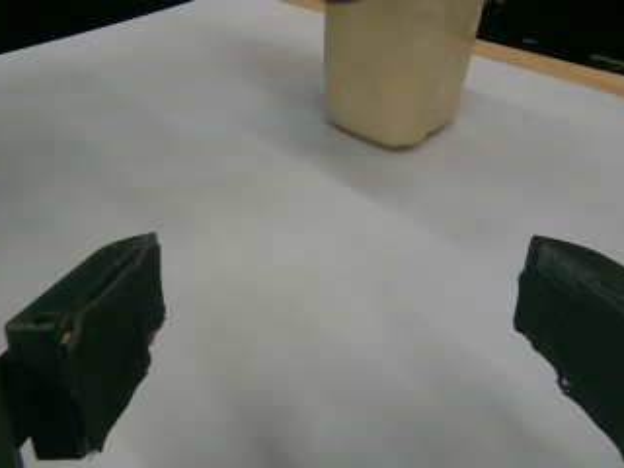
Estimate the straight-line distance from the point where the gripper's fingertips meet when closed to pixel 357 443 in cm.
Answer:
8.8

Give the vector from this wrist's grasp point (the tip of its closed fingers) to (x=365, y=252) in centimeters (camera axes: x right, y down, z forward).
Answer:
(2.4, 0.4, 11.9)

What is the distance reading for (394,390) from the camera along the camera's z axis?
0.175m

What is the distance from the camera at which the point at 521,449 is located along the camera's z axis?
15.9 cm

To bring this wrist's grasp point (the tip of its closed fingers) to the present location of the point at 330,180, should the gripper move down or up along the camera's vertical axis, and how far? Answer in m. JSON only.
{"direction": "up", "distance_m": 0.041}

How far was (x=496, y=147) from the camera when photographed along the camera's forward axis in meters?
0.304

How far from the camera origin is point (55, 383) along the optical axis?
0.197 ft

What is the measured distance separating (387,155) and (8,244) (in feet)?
0.801

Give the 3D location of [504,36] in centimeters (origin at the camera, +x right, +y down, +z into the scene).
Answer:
(76.6, -79.1, 171.2)

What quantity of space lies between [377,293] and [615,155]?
211mm

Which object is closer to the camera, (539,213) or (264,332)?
(264,332)

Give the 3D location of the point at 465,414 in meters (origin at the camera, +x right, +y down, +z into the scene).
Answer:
(0.060, 0.071, 0.168)

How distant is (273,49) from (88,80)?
0.608 ft

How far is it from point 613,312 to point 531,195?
0.709 ft

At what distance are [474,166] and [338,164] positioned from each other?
91 millimetres

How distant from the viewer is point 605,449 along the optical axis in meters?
0.159

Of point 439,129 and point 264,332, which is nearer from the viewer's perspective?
point 264,332

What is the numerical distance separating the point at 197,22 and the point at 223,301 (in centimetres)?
42.3

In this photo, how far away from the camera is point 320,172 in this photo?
0.932ft

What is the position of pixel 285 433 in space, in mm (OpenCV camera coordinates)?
(-10, 77, 163)

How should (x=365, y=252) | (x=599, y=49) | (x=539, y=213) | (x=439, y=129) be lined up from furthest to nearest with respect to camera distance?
(x=599, y=49) > (x=439, y=129) > (x=539, y=213) > (x=365, y=252)

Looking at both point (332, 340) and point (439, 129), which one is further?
point (439, 129)

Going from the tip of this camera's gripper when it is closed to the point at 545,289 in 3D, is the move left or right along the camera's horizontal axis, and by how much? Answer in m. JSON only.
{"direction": "right", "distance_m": 0.041}

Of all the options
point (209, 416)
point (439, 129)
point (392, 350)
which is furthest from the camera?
point (439, 129)

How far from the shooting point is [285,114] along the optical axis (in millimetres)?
342

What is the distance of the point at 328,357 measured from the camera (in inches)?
7.34

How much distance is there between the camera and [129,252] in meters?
0.080
